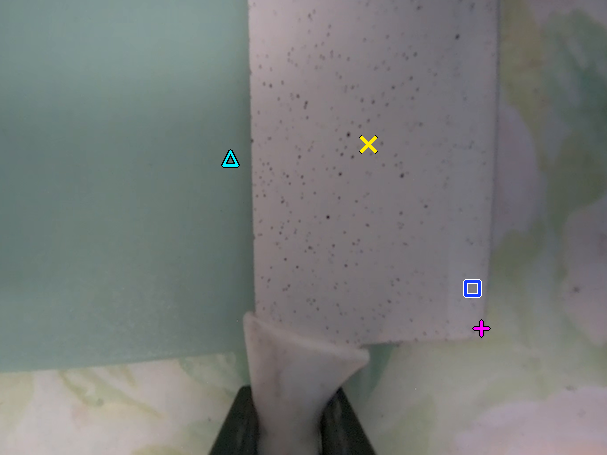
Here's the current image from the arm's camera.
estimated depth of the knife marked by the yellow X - 9 cm
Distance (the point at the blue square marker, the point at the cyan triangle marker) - 8 cm
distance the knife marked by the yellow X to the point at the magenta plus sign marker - 6 cm
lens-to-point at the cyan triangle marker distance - 9 cm
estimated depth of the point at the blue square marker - 10 cm
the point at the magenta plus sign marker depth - 10 cm
